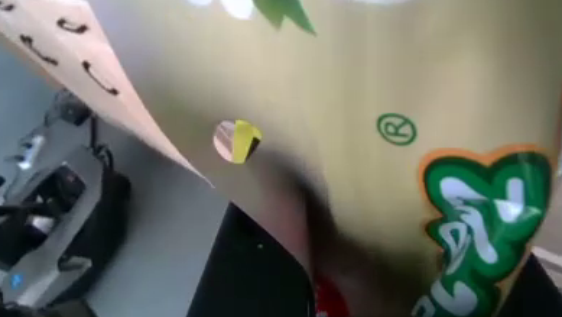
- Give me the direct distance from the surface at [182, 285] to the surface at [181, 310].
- around 8 centimeters
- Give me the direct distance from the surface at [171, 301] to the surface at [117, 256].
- around 35 centimeters
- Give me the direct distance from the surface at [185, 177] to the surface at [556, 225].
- around 150 centimeters
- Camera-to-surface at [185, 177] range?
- around 185 centimeters
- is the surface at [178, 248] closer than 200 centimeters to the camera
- yes
